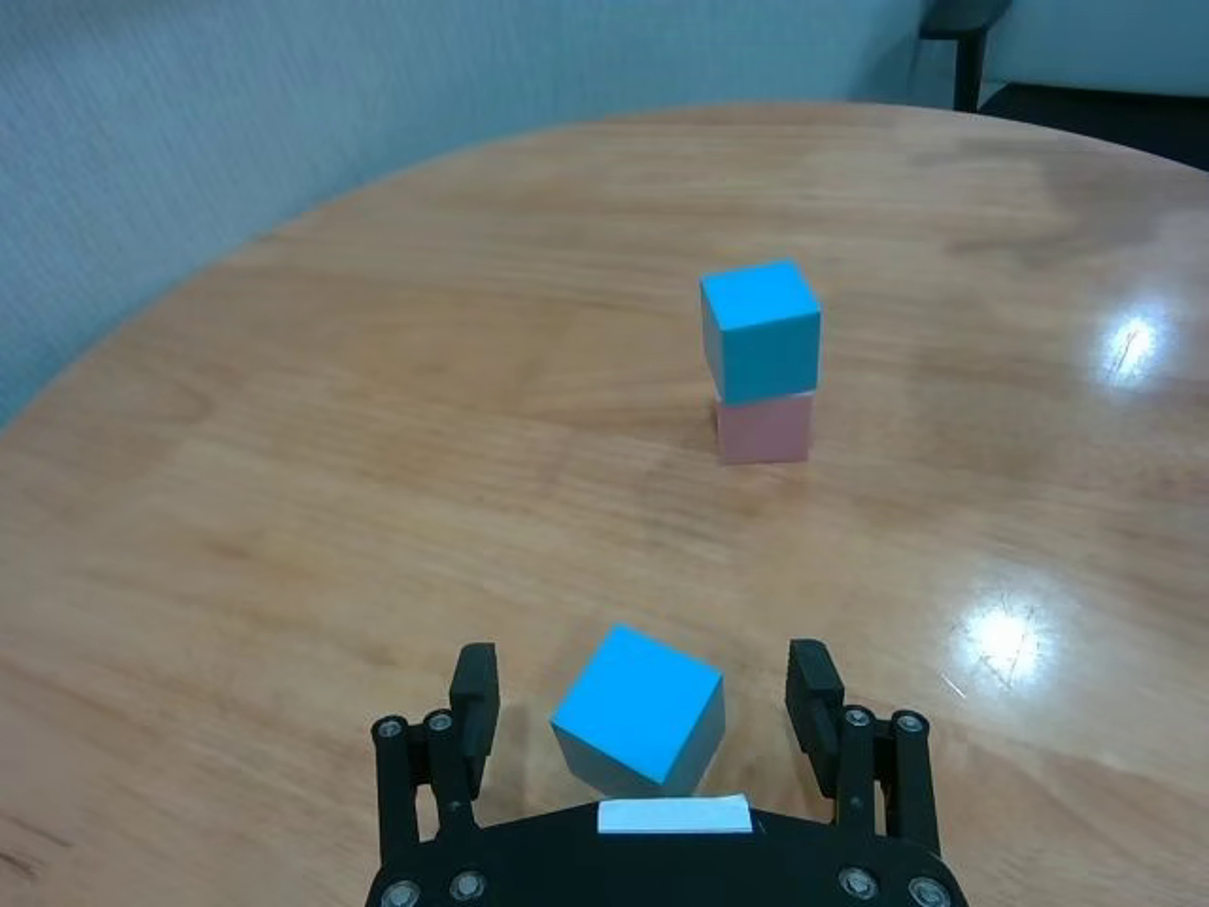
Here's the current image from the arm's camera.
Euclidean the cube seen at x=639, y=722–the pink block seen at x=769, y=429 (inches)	5
